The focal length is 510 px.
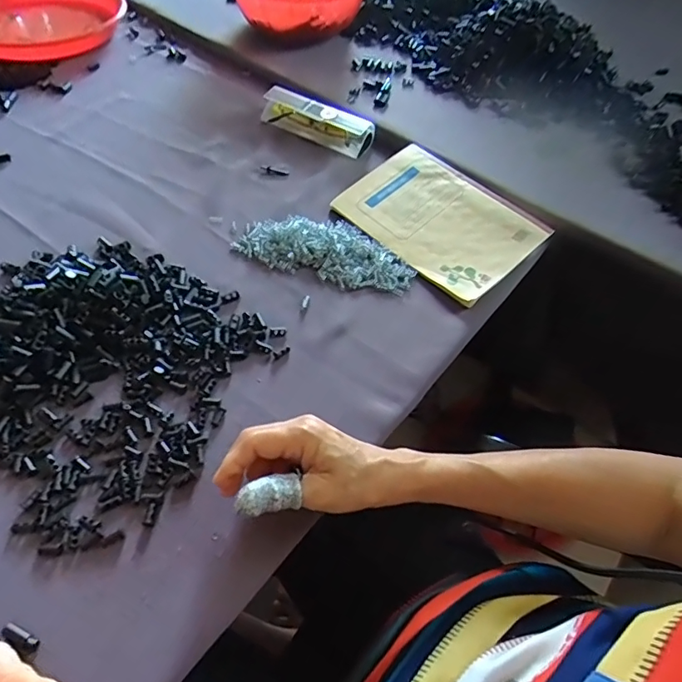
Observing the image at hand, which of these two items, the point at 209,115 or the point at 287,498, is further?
the point at 209,115

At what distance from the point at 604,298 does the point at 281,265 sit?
0.392m

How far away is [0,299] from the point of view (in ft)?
1.502

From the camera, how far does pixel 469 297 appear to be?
1.711 feet

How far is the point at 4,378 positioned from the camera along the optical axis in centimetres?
42.4

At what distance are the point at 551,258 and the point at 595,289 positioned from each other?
0.226ft

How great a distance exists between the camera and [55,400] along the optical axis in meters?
0.437

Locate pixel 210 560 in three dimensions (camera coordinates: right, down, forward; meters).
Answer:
(-0.093, 0.158, 0.367)

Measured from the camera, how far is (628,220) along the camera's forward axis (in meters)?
0.623

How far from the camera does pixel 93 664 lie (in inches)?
12.83

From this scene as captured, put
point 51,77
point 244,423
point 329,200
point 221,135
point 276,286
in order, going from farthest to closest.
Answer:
point 51,77
point 221,135
point 329,200
point 276,286
point 244,423

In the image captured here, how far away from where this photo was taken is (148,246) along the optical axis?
1.828ft

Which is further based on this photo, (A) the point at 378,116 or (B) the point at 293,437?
(A) the point at 378,116

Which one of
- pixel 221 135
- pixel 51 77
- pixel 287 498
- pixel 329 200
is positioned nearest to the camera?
pixel 287 498

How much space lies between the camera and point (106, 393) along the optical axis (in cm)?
44.3

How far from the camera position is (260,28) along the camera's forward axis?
2.612 ft

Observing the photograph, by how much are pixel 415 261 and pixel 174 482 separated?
1.068 feet

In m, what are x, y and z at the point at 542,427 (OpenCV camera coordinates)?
(0.344, 0.148, 0.874)

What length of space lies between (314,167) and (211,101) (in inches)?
8.43

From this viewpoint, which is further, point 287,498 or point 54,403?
point 54,403

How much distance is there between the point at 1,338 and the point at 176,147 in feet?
1.170

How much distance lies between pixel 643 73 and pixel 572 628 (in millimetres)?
851

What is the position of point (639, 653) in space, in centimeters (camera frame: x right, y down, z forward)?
(14.8, 15.5, 25.3)
